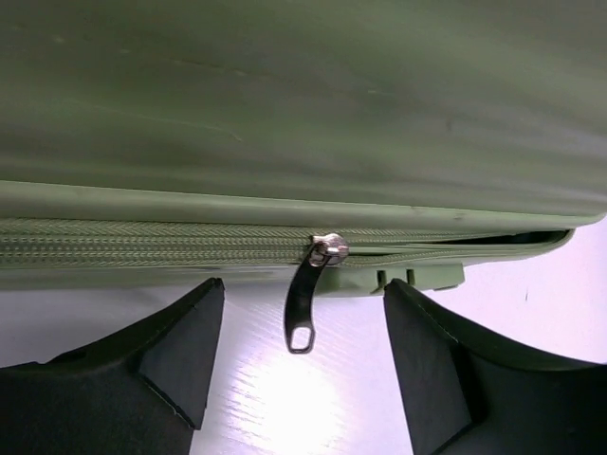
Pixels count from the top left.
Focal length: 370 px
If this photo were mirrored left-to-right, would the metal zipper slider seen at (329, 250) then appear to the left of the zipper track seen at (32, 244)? Yes
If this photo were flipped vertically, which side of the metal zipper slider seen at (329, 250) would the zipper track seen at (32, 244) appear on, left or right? Left
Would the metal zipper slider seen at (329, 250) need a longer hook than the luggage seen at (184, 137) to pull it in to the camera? Yes
